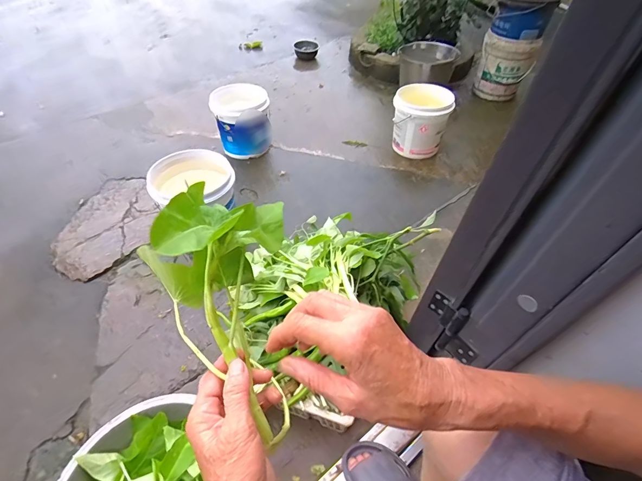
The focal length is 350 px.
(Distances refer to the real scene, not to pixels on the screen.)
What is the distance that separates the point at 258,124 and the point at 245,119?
0.190ft

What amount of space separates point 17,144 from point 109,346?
135.6 cm

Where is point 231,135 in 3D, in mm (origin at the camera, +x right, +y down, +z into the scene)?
(-401, -469, 1558)

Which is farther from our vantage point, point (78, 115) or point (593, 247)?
point (78, 115)

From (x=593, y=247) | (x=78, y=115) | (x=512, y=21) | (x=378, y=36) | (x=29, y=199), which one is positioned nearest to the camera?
(x=593, y=247)

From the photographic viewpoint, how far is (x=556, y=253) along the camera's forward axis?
0.52m

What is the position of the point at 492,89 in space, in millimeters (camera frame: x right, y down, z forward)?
(957, -845, 1946)

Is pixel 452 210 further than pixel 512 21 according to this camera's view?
No

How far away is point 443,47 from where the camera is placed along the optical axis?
1.75 meters

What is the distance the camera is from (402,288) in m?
0.98

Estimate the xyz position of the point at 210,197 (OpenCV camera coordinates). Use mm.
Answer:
(-351, -137, 1110)

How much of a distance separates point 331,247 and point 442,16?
180.7cm

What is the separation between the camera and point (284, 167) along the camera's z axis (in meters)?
1.58

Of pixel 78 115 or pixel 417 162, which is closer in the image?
pixel 417 162

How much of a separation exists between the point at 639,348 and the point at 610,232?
16.3 cm

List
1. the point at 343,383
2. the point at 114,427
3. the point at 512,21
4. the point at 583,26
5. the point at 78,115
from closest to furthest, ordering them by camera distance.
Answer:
1. the point at 343,383
2. the point at 583,26
3. the point at 114,427
4. the point at 512,21
5. the point at 78,115

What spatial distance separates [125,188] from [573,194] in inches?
60.11

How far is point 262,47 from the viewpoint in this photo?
2.42 metres

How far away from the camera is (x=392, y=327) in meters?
0.26

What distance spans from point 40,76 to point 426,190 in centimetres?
231.9

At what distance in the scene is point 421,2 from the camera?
1.78 metres

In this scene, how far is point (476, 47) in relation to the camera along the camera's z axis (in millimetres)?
2054

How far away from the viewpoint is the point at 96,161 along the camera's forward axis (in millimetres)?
1619
